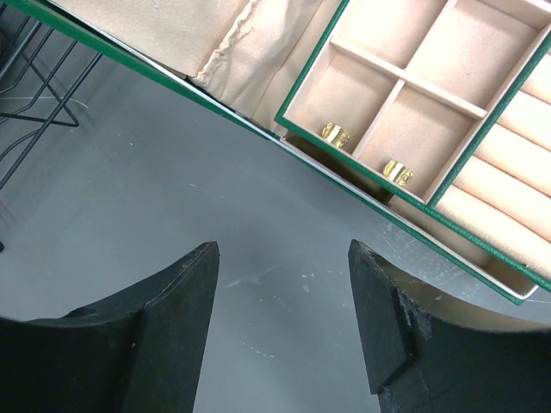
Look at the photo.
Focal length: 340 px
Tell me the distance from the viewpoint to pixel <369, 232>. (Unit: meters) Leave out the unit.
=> 0.256
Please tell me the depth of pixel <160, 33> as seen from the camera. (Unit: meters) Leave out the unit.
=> 0.141
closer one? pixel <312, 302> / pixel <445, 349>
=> pixel <445, 349>
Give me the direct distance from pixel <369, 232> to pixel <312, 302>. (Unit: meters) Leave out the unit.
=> 0.073
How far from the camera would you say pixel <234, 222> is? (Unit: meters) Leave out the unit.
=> 0.279
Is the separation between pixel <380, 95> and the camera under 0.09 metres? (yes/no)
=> No.
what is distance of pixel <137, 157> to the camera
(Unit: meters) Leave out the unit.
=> 0.295
